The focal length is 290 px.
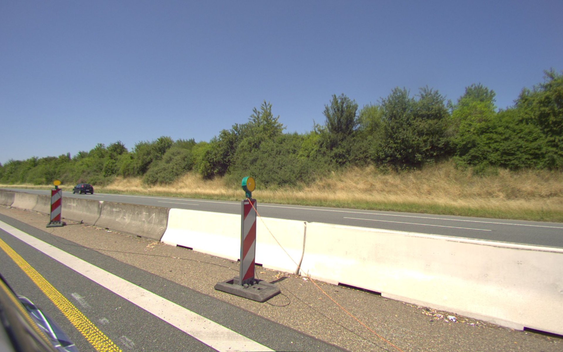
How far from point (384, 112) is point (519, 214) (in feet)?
47.2

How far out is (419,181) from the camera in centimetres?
2439

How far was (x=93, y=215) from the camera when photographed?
389 inches

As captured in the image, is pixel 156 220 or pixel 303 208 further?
pixel 303 208

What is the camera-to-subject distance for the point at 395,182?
2511 centimetres

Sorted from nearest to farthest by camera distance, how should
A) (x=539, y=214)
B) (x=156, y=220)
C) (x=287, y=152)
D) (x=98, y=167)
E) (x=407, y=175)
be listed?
(x=156, y=220) < (x=539, y=214) < (x=407, y=175) < (x=287, y=152) < (x=98, y=167)

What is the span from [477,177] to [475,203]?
17.6 feet

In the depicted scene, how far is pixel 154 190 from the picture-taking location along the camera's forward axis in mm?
40980

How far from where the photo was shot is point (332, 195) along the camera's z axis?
78.6ft

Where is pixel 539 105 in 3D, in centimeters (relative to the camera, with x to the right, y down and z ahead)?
(2144, -550, 2393)

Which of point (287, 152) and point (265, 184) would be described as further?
point (287, 152)

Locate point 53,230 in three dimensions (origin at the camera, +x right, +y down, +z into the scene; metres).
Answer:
(-6.92, 1.66, 9.06)

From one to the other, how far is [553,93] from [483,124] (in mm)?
4390

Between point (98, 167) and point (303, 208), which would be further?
point (98, 167)

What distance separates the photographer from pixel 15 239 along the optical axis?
7.39 metres

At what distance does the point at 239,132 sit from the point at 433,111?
26.5 metres

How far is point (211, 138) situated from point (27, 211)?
38.9 meters

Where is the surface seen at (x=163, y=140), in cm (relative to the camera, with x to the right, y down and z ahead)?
(-2163, -640, 5577)

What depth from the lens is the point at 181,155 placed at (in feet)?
163

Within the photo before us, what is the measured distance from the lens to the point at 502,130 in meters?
22.5

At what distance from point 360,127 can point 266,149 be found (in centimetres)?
1148

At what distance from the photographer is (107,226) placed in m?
8.82

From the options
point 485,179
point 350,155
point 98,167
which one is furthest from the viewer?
point 98,167
